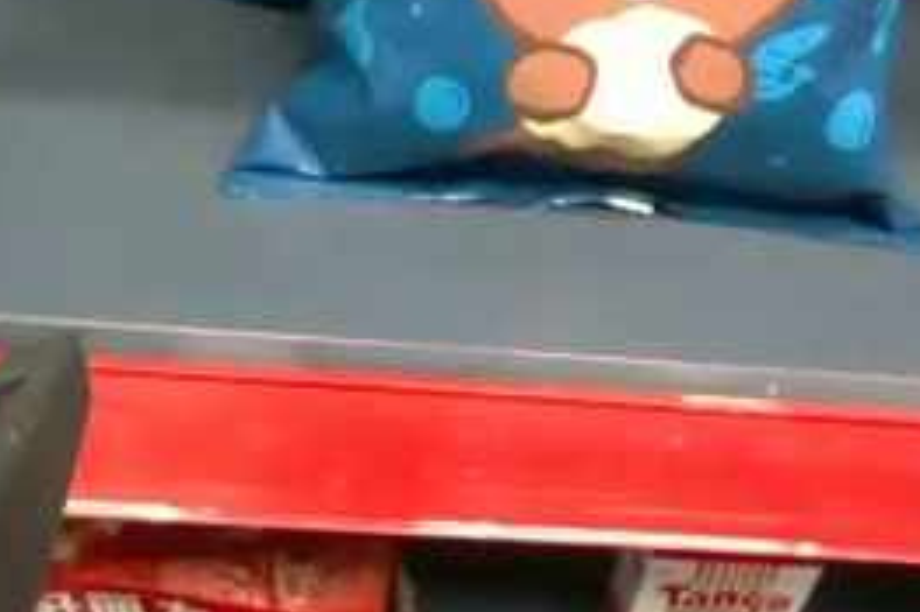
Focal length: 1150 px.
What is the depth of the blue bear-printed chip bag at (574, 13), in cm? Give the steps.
True span: about 15.6 cm
Edge pixels: (313, 13), (897, 13)
Span in the image = 897 - 313 = 584 px
Depth = focal length * true span / span in the image = 1150 * 15.6 / 584 = 30.7 cm
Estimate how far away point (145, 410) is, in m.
0.275
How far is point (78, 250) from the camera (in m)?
0.298
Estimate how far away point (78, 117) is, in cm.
34.6
